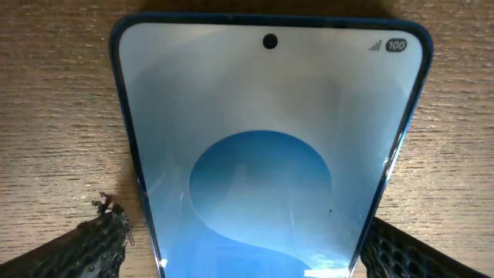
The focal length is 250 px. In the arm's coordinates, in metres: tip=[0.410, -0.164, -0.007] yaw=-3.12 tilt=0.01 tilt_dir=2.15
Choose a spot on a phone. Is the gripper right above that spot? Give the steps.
Phone: pixel (268, 100)
Spot straight below the gripper: (244, 228)
Offset right in the picture: about 0.005 m
Offset up in the picture: about 0.054 m
Picture right, in the arm's axes = (cos(yaw), sin(yaw)) = (cos(-3.12), sin(-3.12)) = (-1.000, -0.022)
Picture up, in the arm's axes = (-sin(yaw), cos(yaw)) = (0.022, -1.000)
Move = offset right * picture right + offset up * picture up = 0.005 * (-1.000, -0.022) + 0.054 * (0.022, -1.000) = (-0.004, -0.054) m
Goal = tip + move = (0.410, -0.164) + (-0.004, -0.054) = (0.406, -0.218) m
Length of the move = sqrt((-0.004)^2 + (-0.054)^2) = 0.054 m
Lined up (within 0.02 m)? 0.054 >= 0.02, so no
